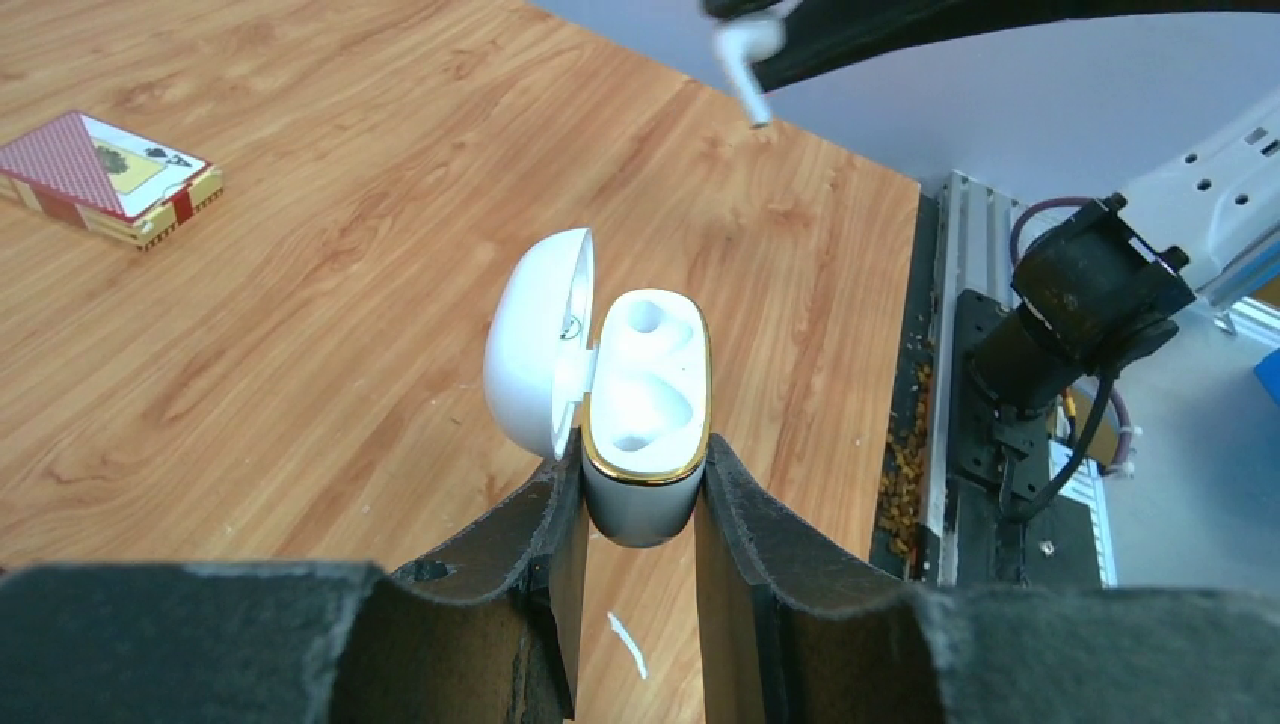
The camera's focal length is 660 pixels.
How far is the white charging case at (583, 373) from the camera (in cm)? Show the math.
Actual span ≈ 4.2 cm
Edge pixels: (496, 313), (705, 457)
Span in pixels = sqrt((705 - 496)^2 + (457 - 313)^2) = 254 px
Distance = focal length * actual span / span in pixels = 660 * 4.2 / 254 = 10.9 cm
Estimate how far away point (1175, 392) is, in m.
0.56
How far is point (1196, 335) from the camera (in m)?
0.63
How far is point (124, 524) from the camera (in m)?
0.28
